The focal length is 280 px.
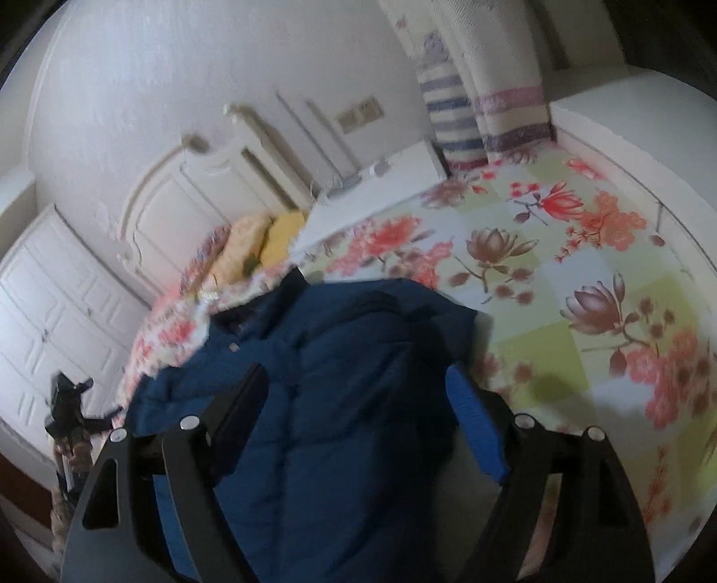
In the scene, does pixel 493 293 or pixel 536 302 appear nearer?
pixel 536 302

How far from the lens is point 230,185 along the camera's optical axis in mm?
1100

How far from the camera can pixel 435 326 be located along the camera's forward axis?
19.3cm

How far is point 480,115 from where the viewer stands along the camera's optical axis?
30.0 centimetres

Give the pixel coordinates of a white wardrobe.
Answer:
(54,305)

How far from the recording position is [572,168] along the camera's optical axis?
0.756 feet

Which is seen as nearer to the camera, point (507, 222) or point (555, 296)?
point (555, 296)

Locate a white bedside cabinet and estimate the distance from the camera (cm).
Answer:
[386, 179], 84.7 cm

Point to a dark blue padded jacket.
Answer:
(341, 385)

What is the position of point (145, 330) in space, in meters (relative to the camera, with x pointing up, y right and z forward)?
(-0.103, -0.619, 0.628)

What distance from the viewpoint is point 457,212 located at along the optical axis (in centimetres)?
30.3

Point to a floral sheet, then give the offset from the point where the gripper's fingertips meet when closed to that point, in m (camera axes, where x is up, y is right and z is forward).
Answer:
(583, 278), offset (0.049, 0.176, 0.035)

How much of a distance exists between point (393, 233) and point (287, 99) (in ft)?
2.942

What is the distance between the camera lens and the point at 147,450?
0.184 feet

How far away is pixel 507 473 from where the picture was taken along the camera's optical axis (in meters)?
0.054

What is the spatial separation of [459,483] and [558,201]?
0.275m

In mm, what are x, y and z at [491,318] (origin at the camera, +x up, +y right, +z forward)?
(-19, 104, 198)

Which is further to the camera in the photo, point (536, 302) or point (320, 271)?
point (320, 271)

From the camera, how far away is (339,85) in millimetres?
802

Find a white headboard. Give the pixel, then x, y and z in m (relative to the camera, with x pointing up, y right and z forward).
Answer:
(188, 197), at (0.492, -0.857, 1.150)

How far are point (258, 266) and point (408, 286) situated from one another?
0.920m

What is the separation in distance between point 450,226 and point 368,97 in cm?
84.2
